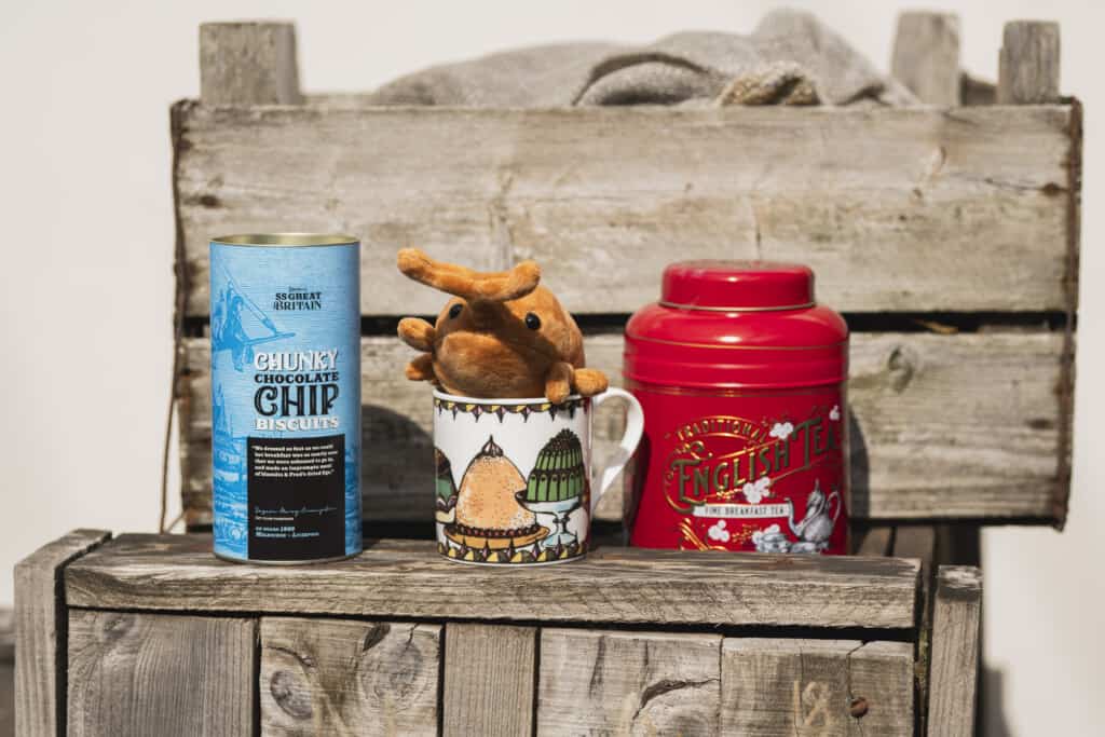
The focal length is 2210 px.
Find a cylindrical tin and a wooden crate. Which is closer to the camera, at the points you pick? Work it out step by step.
Cylindrical tin: pixel (286, 397), depth ≈ 118.3 cm
Wooden crate: pixel (656, 201), depth ≈ 137.6 cm
Depths: 118.3 < 137.6
Closer: cylindrical tin
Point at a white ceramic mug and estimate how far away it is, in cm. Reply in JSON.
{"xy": [521, 475], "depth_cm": 118.3}
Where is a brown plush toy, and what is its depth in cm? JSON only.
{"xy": [496, 335], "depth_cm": 117.5}
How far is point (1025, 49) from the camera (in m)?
1.373
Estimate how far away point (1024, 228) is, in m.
1.371
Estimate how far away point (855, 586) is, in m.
1.156
